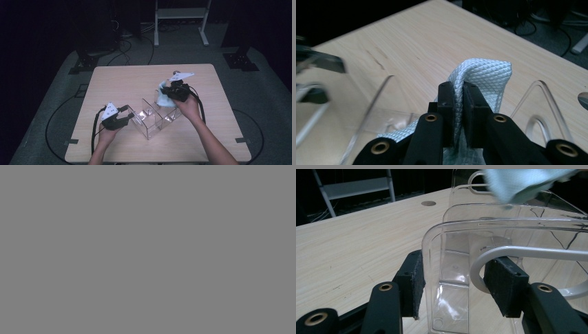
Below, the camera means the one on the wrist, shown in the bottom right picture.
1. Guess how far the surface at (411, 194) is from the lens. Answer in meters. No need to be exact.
Maybe 2.47 m.
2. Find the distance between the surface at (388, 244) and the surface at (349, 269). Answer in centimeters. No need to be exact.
8 cm
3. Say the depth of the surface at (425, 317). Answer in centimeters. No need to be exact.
Around 19 cm.
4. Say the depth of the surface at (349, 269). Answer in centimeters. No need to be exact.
Around 25 cm.
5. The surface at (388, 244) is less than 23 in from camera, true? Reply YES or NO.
YES
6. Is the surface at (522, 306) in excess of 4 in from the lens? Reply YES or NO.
NO
